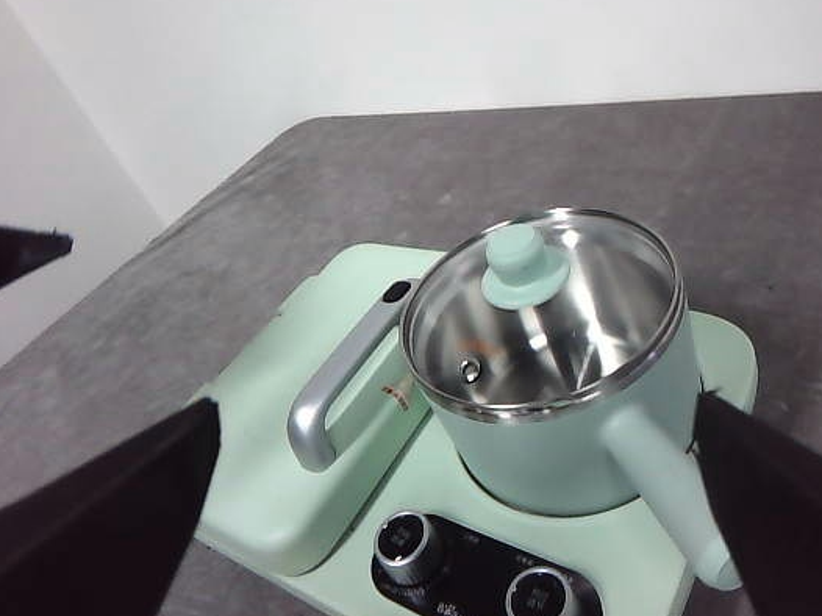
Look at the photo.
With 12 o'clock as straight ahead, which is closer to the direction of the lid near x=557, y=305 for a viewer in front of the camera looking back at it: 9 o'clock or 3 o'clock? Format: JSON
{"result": "9 o'clock"}

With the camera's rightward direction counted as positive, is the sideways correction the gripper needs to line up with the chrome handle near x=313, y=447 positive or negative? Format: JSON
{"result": "negative"}

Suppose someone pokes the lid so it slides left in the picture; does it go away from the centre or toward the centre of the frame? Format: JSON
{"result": "toward the centre"}

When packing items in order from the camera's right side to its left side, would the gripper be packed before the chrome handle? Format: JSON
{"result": "yes"}

